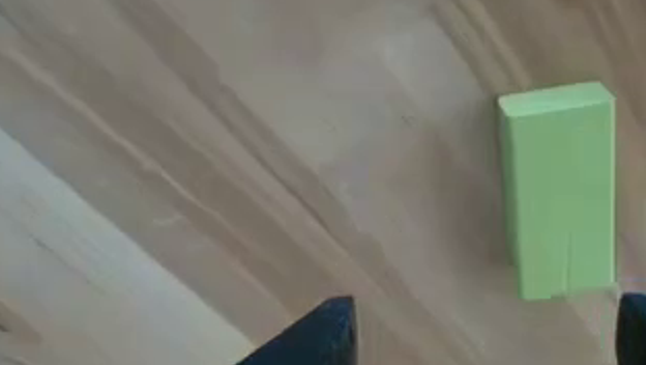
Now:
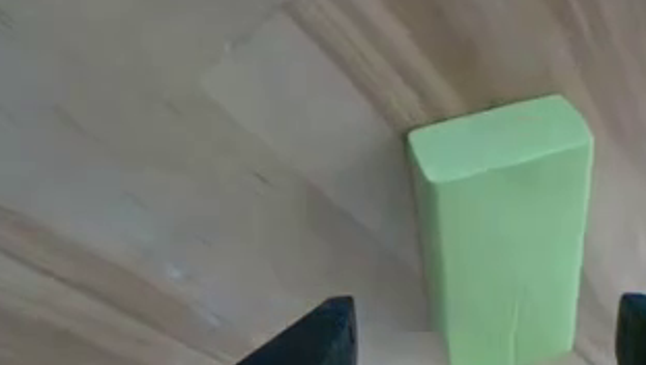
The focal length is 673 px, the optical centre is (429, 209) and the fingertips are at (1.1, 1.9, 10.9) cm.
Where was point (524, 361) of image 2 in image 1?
[576, 287]
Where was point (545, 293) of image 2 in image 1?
[589, 231]
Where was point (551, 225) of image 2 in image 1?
[589, 161]
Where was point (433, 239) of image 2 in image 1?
[509, 163]
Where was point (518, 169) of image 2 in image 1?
[564, 114]
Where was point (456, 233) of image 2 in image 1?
[525, 165]
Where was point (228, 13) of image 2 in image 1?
[394, 4]
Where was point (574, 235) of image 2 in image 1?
[606, 180]
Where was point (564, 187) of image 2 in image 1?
[595, 135]
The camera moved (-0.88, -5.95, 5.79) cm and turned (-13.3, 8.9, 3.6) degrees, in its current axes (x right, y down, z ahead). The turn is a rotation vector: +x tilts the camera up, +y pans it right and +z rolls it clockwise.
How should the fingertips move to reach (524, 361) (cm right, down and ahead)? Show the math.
Same point in image 1: (576, 287)
Lens distortion: small
Corrected for the turn = (576, 287) rotated by (13.3, -8.9, -3.6) degrees = (469, 124)
Parallax in y = 124 - 361 = -237 px
Pixels from centre = 124 - 209 = -85 px
Depth = (focal length × move down - pixels from centre × move ahead) / parallax = (673 × (-5.95) - (-85) × 5.79) / (-237) = (-4004.35 - (-492.15)) / (-237) = -3512.2 / (-237) = 14.8 cm
Right of the camera = (x - centre x) × depth / focal length = (524 - 429) × 14.8 / 673 = 2.1 cm
Down from the camera = (y - centre y) × depth / focal length = (361 - 209) × 14.8 / 673 = 3.3 cm
From the fingertips = (right, down, depth) - fingertips = (2.1, 3.3, 14.8) - (1.1, 1.9, 10.9) = (1.0, 1.4, 3.9) cm
Between the fingers? no
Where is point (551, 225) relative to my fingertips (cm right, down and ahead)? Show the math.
Same point in image 1: (589, 161)
Lens distortion: small
Corrected for the turn = (589, 161) rotated by (13.3, -8.9, -3.6) degrees = (478, -6)
Parallax in y = -6 - 225 = -231 px
Pixels from centre = -6 - 209 = -215 px
Depth = (focal length × move down - pixels from centre × move ahead) / parallax = (673 × (-5.95) - (-215) × 5.79) / (-231) = (-4004.35 - (-1244.85)) / (-231) = -2759.5 / (-231) = 11.9 cm
Right of the camera = (x - centre x) × depth / focal length = (551 - 429) × 11.9 / 673 = 2.2 cm
Down from the camera = (y - centre y) × depth / focal length = (225 - 209) × 11.9 / 673 = 0.3 cm
From the fingertips = (right, down, depth) - fingertips = (2.2, 0.3, 11.9) - (1.1, 1.9, 10.9) = (1.1, -1.6, 1.0) cm
Between the fingers? maybe
